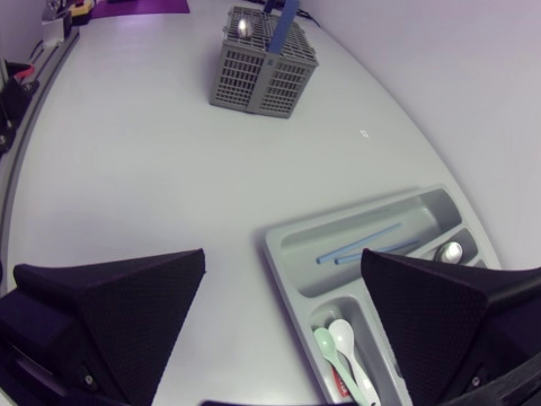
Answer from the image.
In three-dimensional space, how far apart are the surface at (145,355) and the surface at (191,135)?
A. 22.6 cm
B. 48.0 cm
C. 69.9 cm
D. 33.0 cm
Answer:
D
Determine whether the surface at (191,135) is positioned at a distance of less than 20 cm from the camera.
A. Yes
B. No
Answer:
B
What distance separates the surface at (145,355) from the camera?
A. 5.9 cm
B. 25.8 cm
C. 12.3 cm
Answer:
A
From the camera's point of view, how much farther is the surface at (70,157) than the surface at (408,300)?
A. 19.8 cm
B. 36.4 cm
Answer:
A
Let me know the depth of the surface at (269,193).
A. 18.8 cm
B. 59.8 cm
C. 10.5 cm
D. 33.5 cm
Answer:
D
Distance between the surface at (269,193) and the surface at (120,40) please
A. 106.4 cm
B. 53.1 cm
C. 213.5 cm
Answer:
B
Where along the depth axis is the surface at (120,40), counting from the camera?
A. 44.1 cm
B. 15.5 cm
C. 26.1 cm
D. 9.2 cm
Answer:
A
